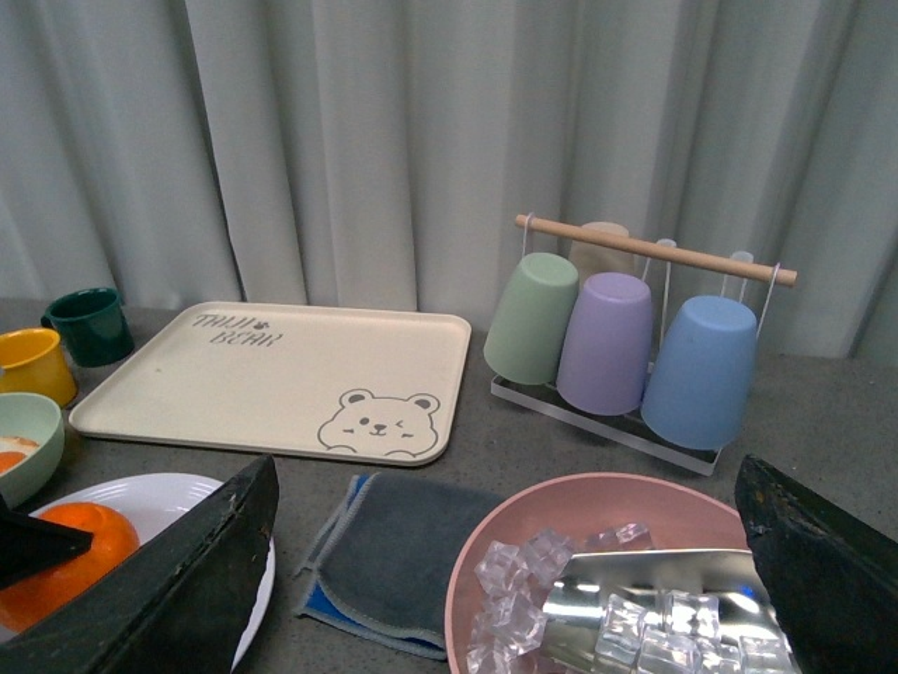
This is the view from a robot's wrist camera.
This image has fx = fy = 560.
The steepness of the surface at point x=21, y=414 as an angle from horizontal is 59 deg.
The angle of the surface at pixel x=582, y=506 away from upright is 17 deg.
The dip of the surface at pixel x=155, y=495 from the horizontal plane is 23 deg.
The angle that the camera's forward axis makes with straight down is 60 deg.
